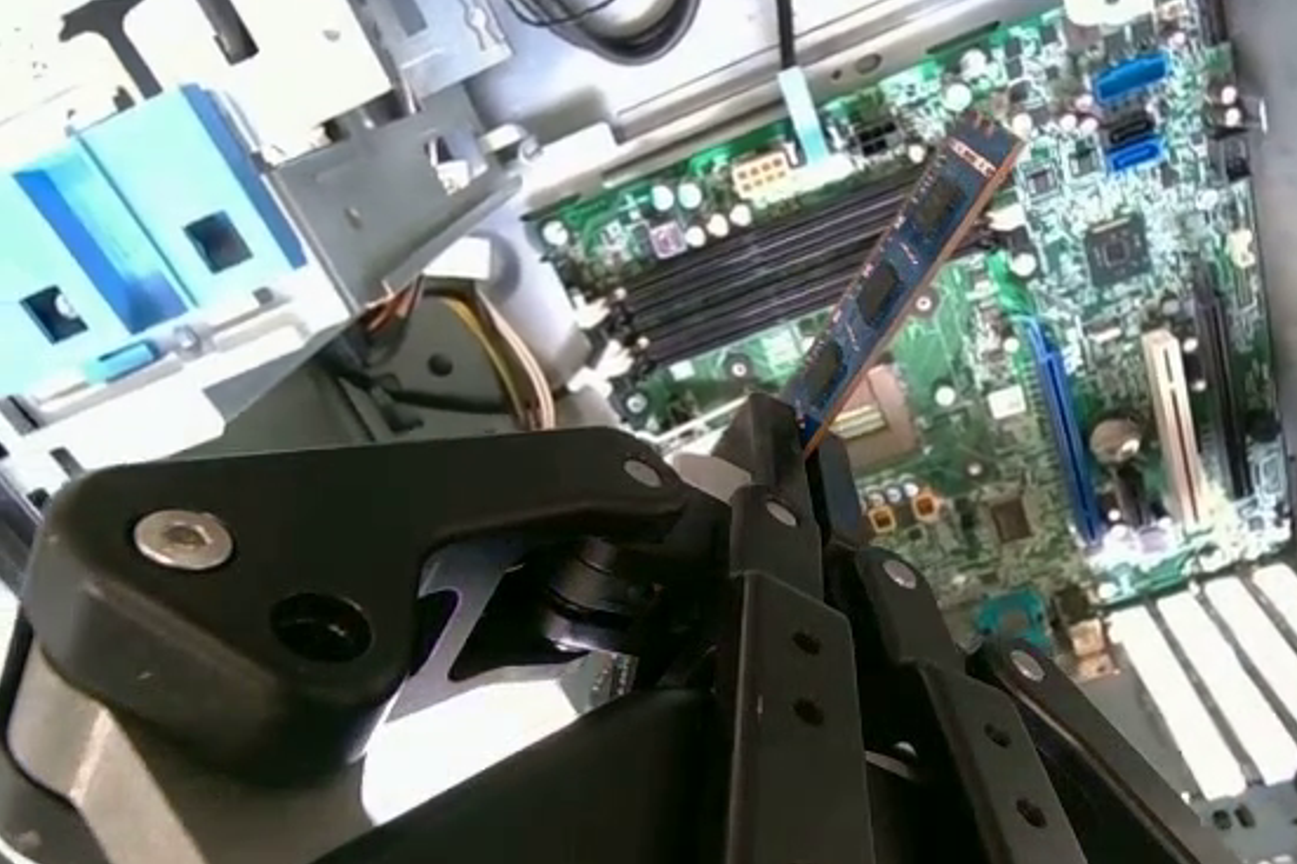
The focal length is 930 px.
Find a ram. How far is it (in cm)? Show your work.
Position in the image: (916, 238)
Edges: (794, 407), (999, 125)
Size in pixels = √((999 - 794)² + (407 - 125)²) = 349 px
Real size ≈ 5.5 cm
Depth = focal length · real size / size in pixels = 930 · 5.5 / 349 = 14.7 cm
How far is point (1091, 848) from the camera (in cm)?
10.0
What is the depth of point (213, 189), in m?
0.185
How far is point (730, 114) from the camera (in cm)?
32.8
